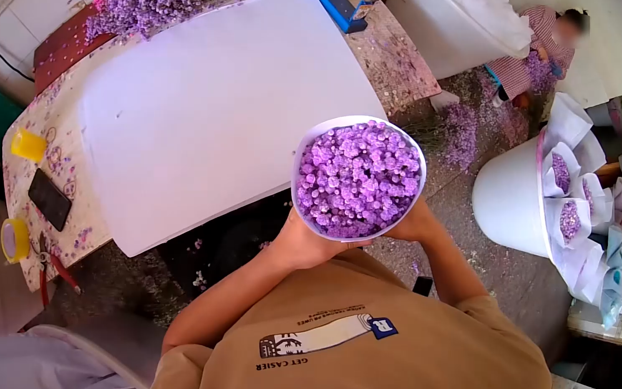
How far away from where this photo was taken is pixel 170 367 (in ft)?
0.706

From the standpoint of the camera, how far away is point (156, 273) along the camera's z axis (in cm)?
80.5

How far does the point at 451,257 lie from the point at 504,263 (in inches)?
66.47

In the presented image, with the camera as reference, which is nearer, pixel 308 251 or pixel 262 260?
pixel 308 251

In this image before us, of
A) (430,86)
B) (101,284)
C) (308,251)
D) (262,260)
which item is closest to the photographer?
(308,251)

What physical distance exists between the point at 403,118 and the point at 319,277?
120.0 cm

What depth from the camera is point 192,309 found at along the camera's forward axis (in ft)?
1.002

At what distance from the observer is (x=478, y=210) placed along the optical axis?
1319 millimetres

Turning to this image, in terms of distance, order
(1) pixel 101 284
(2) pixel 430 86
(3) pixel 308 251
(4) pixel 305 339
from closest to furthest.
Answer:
(4) pixel 305 339
(3) pixel 308 251
(2) pixel 430 86
(1) pixel 101 284

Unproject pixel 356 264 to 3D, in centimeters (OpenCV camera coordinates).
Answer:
(7.3, 11.0, 39.3)

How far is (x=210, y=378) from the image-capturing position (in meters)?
0.189

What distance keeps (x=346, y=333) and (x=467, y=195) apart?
1483 mm

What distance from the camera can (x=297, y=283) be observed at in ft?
1.105

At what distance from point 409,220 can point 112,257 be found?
47.20 inches

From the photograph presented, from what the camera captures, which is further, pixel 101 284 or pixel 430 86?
pixel 101 284

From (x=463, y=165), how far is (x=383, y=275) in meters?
1.267

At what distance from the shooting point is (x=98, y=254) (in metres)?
0.868

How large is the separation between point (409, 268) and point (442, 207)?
15.38 inches

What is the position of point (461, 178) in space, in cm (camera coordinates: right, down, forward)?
(92.1, -10.7, 137.7)

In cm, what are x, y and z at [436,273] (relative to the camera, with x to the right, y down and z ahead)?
(21.4, 13.1, 38.4)

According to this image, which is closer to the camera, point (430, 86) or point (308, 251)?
point (308, 251)

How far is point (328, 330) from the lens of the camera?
0.771ft

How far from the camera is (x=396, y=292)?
0.305 meters
